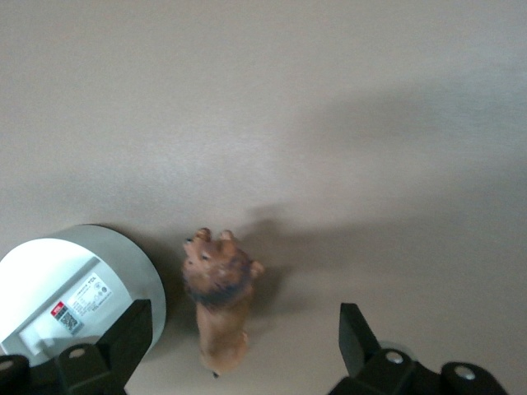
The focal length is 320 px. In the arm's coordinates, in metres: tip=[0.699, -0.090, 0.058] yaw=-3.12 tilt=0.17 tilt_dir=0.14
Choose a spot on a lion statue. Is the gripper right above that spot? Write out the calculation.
Lion statue: at (219, 305)
Going straight down, the gripper lands at: (251, 310)
Offset right in the image ≈ -0.012 m
Offset up in the image ≈ 0.010 m
Image right, in the arm's axes = (cos(yaw), sin(yaw)) = (cos(-3.12), sin(-3.12)) = (-1.000, -0.022)
Image up, in the arm's axes = (-sin(yaw), cos(yaw)) = (0.022, -1.000)
Move = offset right × image right + offset up × image up = -0.012 × (-1.000, -0.022) + 0.010 × (0.022, -1.000) = (0.012, -0.010) m
Target = tip + move = (0.699, -0.090) + (0.012, -0.010) = (0.711, -0.100) m
Distance to move = √(0.012² + (-0.010)²) = 0.016 m
Lined up (within 0.02 m)? 0.016 < 0.02, so yes
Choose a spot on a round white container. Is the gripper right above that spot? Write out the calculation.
Round white container: at (74, 288)
Going straight down, the gripper lands at: (251, 310)
Offset right in the image ≈ -0.131 m
Offset up in the image ≈ -0.003 m
Image right, in the arm's axes = (cos(yaw), sin(yaw)) = (cos(-3.12), sin(-3.12)) = (-1.000, -0.022)
Image up, in the arm's axes = (-sin(yaw), cos(yaw)) = (0.022, -1.000)
Move = offset right × image right + offset up × image up = -0.131 × (-1.000, -0.022) + (-0.003) × (0.022, -1.000) = (0.131, 0.006) m
Target = tip + move = (0.699, -0.090) + (0.131, 0.006) = (0.830, -0.084) m
Distance to move = √(0.131² + 0.006²) = 0.131 m
Lined up (within 0.02 m)? 0.131 ≥ 0.02, so no
